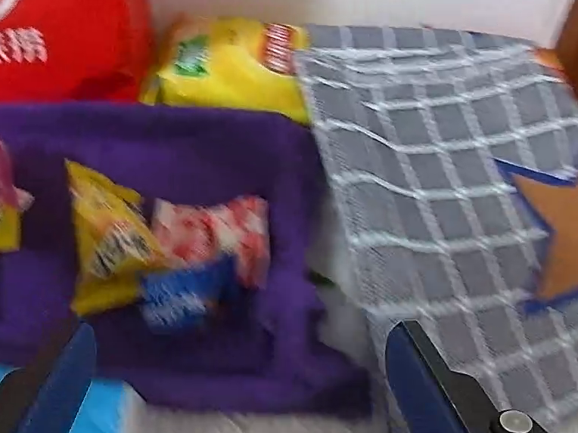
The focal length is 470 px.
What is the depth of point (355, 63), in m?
0.36
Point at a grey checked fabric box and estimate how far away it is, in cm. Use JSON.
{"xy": [418, 113], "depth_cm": 35.2}
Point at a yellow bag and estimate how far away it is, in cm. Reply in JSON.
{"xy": [233, 63], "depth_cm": 36.3}
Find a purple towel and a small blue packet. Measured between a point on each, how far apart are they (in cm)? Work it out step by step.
Purple towel: pixel (305, 373), depth ≈ 22.5 cm
Small blue packet: pixel (178, 298), depth ≈ 24.4 cm
Offset across the image ≈ 7.5 cm
Depth offset = 24.4 − 22.5 = 1.9 cm
Straight-line distance = √(offset across the image² + depth offset²) = √(7.5² + 1.9²) = 7.7 cm
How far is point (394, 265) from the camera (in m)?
0.25
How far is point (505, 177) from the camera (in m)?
0.33
